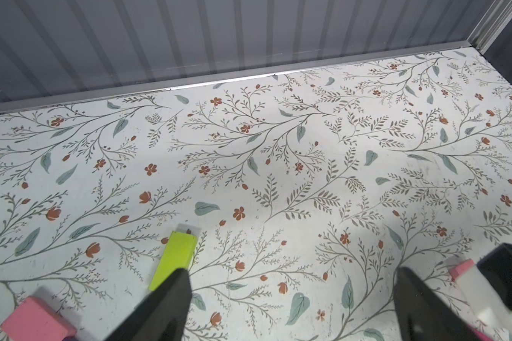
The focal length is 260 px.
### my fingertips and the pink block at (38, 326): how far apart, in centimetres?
Close to 31.1 cm.

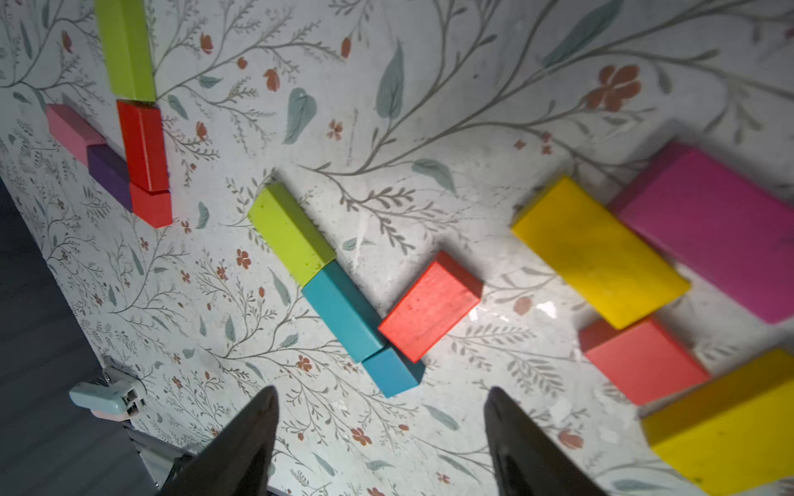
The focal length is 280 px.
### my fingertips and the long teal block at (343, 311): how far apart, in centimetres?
Close to 8.8 cm.

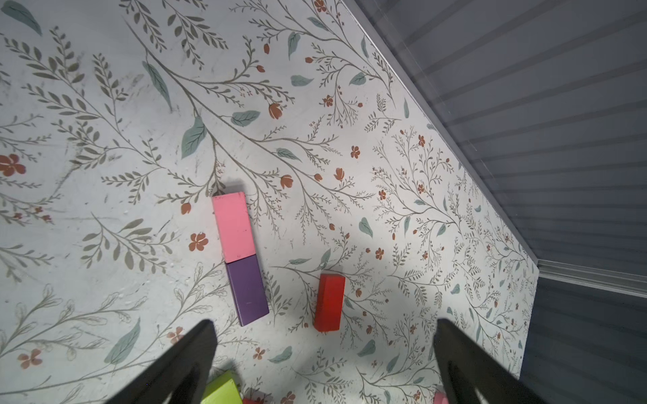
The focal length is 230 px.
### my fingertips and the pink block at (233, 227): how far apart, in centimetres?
Close to 14.8 cm.

